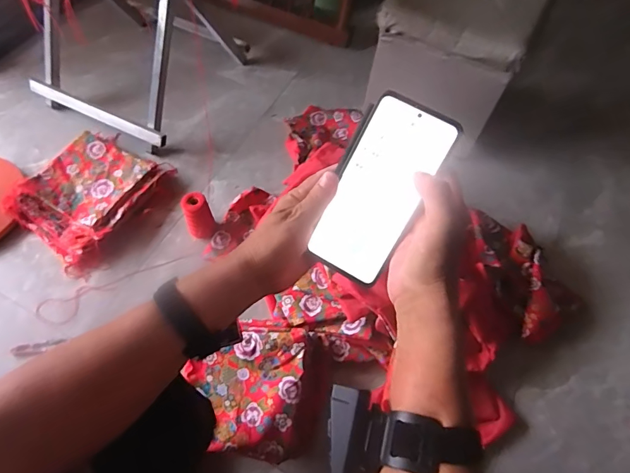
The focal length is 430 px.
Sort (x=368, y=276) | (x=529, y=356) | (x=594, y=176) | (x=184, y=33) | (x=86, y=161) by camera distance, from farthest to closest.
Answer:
1. (x=184, y=33)
2. (x=594, y=176)
3. (x=86, y=161)
4. (x=529, y=356)
5. (x=368, y=276)

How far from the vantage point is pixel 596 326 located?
940mm

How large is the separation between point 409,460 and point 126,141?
106.1 centimetres

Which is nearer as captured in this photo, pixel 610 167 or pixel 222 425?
pixel 222 425

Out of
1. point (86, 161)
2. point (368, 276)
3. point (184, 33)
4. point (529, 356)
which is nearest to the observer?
point (368, 276)

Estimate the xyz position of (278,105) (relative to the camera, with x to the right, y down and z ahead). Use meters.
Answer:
(-0.102, -0.364, 1.194)

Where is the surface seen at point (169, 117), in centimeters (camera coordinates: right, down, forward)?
(-39.4, -32.0, 114.3)

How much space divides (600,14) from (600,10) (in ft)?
0.08

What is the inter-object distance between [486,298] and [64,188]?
3.133 ft

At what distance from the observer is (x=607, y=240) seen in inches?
41.45

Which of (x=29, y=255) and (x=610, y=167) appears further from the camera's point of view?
(x=610, y=167)

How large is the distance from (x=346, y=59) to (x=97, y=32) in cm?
77.7

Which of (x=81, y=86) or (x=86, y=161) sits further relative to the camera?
(x=81, y=86)

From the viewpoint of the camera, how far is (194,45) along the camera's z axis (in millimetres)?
1265

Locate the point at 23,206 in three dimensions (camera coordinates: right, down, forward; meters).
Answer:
(-0.659, -0.067, 0.939)

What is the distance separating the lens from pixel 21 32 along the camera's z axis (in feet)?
4.13

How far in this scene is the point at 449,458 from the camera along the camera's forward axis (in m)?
0.28

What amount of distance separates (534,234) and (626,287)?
216 mm

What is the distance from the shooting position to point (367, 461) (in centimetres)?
30.4

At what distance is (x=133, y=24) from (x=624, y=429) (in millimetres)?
1649

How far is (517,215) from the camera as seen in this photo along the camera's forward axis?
3.541 feet

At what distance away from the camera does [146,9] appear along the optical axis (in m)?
1.32

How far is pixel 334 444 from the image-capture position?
0.32m
